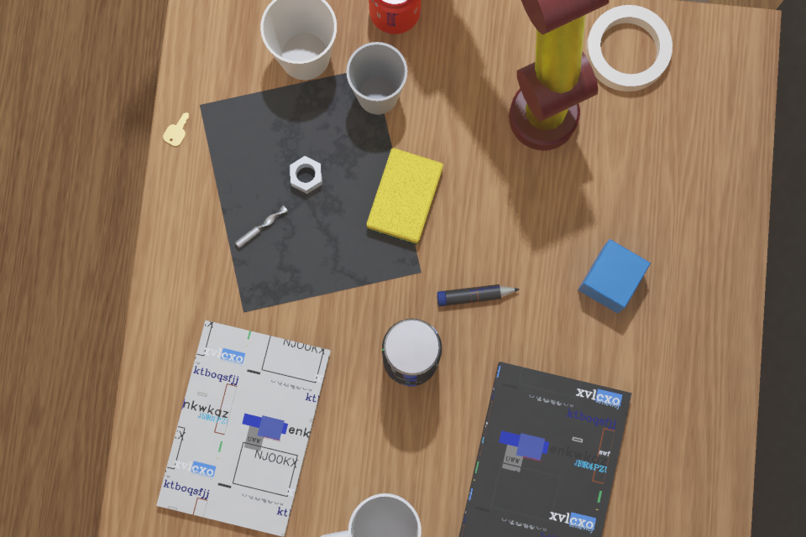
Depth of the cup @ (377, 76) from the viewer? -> 1.74 metres.
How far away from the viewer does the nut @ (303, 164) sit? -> 1.72 metres.
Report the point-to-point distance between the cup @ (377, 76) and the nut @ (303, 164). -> 0.15 metres.
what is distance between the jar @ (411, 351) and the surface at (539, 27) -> 0.39 metres.
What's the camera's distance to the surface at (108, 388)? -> 2.37 metres.
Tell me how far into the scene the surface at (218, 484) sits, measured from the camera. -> 1.65 metres.
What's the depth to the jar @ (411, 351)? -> 1.54 metres.
